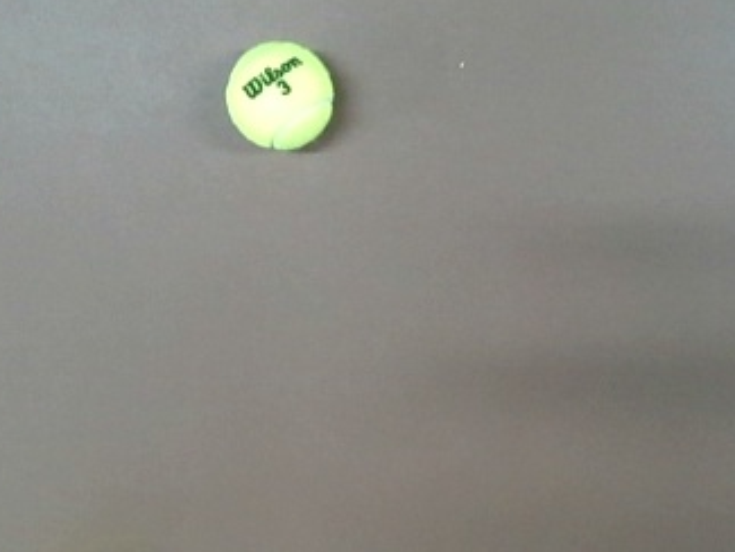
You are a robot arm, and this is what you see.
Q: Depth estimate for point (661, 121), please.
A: ~0.603 metres.
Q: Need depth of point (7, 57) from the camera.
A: ~0.606 metres.
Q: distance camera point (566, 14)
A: ~0.594 metres.
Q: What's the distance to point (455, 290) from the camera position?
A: ~0.625 metres.
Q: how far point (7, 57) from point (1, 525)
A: ~0.348 metres.
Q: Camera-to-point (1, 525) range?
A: ~0.663 metres.
